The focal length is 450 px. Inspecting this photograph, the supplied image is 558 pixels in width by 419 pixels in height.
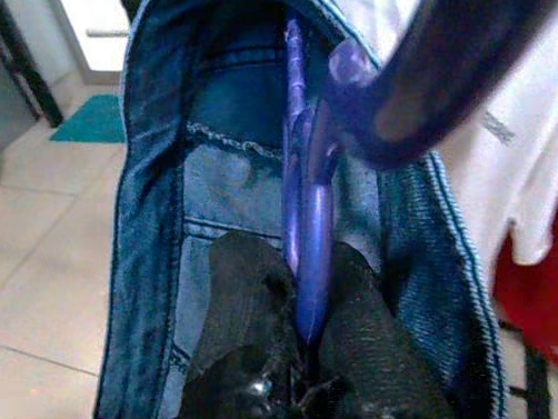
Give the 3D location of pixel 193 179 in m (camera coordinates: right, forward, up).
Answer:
(-0.034, 0.177, 0.012)

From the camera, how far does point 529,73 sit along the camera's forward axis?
418 mm

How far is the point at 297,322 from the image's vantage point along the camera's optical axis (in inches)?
2.77

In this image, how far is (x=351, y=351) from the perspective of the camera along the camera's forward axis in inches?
2.49

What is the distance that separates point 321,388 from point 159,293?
125 millimetres

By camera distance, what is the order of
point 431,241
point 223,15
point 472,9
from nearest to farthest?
point 472,9 → point 431,241 → point 223,15

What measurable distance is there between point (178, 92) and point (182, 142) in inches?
0.78

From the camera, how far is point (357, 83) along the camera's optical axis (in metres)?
0.069

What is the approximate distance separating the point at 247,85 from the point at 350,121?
0.104m

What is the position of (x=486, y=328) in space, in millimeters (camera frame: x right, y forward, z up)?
(40, 89, -23)

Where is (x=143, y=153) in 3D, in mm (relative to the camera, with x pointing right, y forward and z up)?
(-53, 172, 22)

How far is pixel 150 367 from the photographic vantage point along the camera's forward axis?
17.2 centimetres

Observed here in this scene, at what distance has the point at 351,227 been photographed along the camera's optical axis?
128 mm

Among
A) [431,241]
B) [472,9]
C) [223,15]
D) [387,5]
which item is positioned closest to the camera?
[472,9]

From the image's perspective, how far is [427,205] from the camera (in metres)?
0.098

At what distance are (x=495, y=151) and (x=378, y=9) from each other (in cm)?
18.5

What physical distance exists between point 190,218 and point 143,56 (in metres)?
0.062

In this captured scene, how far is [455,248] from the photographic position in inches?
3.67

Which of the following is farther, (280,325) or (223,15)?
(223,15)

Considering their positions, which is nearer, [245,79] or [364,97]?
[364,97]

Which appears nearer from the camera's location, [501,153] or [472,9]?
[472,9]

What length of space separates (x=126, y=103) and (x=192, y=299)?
78 millimetres

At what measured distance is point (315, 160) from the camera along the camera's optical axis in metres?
0.070
